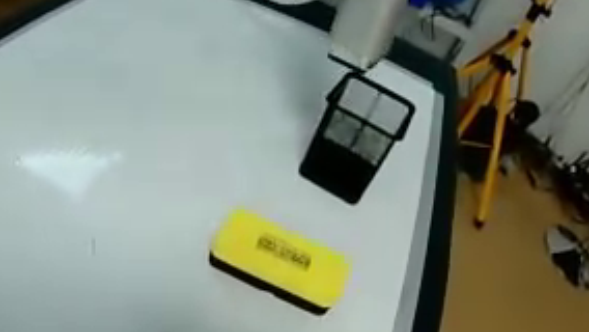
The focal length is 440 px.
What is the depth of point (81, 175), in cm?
37.8
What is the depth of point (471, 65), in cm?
187.5
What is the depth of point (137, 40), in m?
0.541
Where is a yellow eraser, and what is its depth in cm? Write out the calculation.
Pixel: (254, 250)
Endpoints: (219, 232), (340, 290)
Size in pixels = sqrt((340 - 219)**2 + (290 - 232)**2) = 134 px
Real size ~ 10.7 cm
Distance = focal length * real size / size in pixels = 440 * 10.7 / 134 = 35.1 cm
